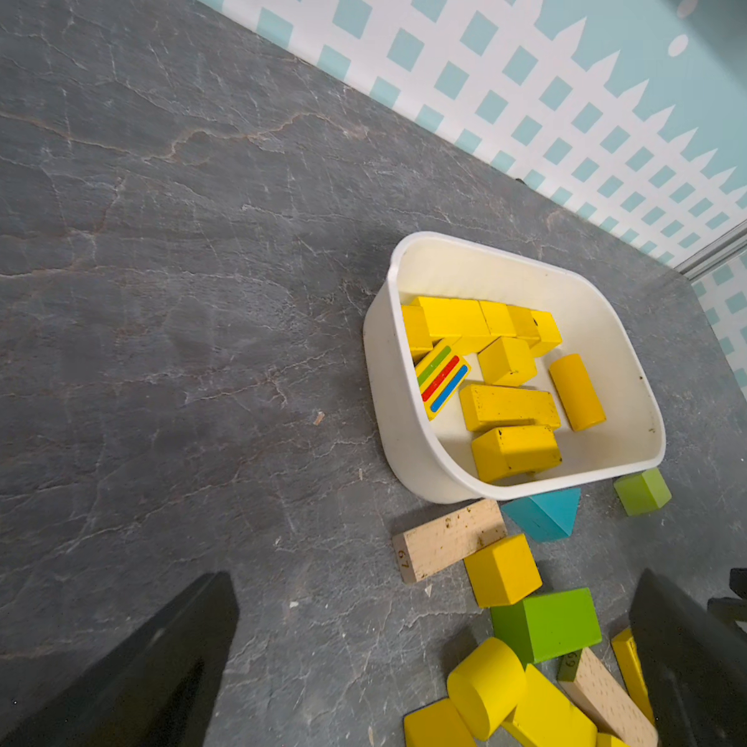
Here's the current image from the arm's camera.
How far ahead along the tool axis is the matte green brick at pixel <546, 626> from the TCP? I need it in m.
0.084m.
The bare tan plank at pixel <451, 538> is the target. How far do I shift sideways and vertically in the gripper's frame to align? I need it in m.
Right: 0.013m, down: 0.107m.
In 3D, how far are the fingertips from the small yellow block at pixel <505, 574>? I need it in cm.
15.9cm.
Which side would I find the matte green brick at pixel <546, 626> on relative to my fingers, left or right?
Right.
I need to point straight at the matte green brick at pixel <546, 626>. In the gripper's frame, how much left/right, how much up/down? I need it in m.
Right: 0.066m, down: 0.141m.
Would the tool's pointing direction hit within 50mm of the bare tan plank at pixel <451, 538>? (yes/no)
No.
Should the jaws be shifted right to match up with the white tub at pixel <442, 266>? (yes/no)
Yes.
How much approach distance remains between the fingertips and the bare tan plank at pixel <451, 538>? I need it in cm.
11.2cm.
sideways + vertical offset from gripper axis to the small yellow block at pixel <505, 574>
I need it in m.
Right: 0.043m, down: 0.118m.
